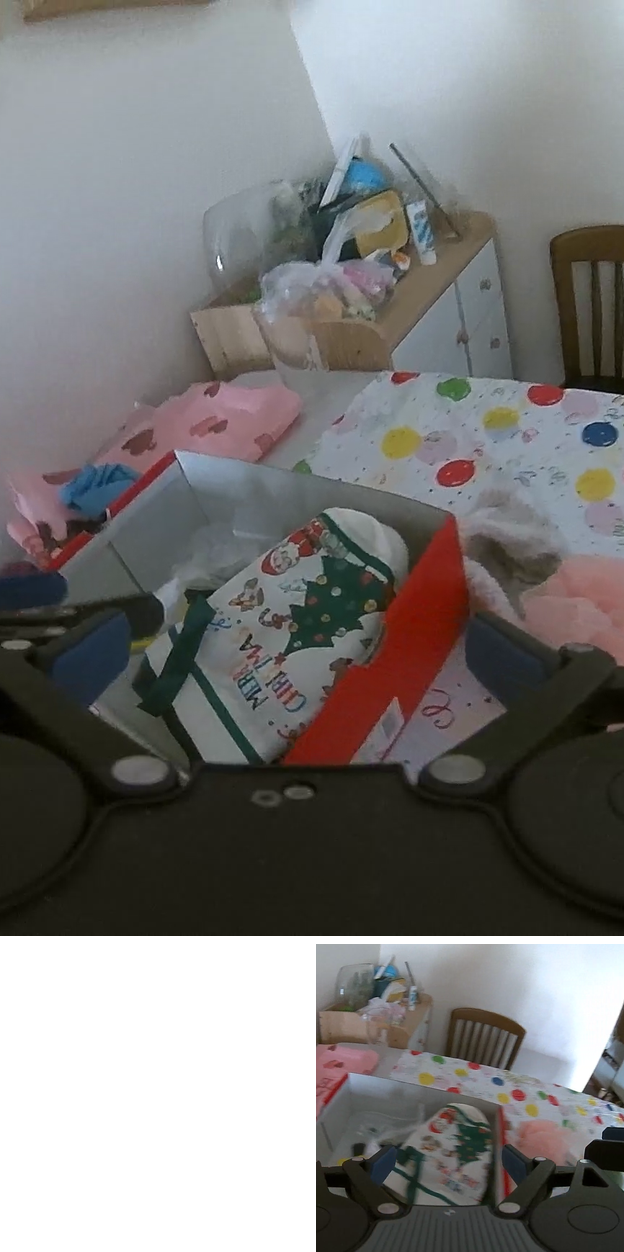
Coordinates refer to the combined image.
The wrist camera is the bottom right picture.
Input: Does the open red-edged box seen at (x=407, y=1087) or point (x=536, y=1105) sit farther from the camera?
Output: Point (x=536, y=1105) is further away.
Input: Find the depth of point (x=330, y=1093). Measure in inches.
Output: 10.3 in or so.
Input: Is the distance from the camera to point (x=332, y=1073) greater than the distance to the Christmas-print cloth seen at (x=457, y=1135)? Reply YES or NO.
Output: YES.
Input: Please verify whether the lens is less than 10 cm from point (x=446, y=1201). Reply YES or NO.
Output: NO.
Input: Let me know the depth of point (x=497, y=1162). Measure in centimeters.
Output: Its depth is about 26.8 cm.
